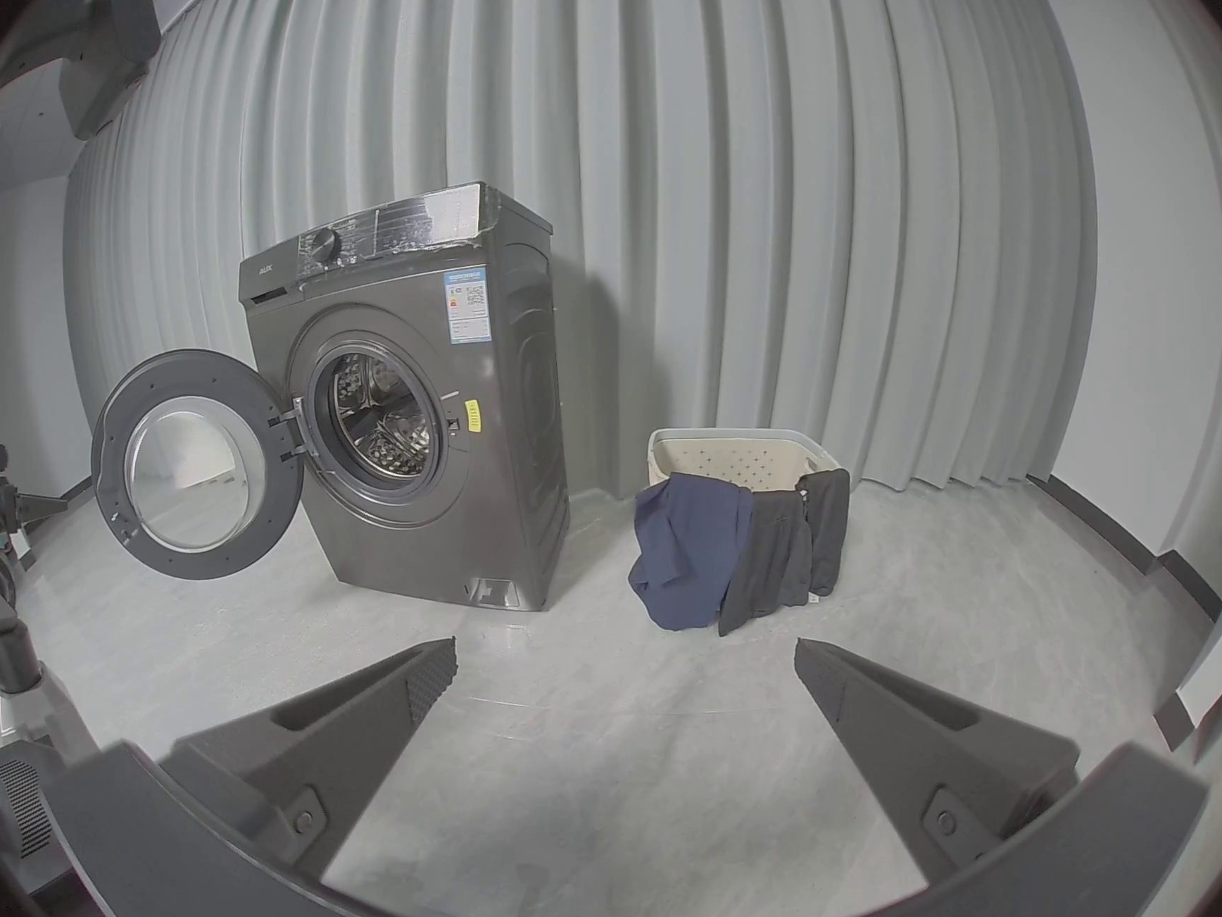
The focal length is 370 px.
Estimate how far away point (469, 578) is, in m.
0.750
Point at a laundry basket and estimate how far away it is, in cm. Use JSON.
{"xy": [749, 458], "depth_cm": 88.0}
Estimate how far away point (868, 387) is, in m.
1.029
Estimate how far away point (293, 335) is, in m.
0.539
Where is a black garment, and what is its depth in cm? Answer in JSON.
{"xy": [772, 578], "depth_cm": 66.4}
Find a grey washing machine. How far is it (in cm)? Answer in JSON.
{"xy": [401, 398], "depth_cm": 85.8}
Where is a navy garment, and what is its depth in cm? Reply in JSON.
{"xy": [693, 522], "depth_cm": 63.5}
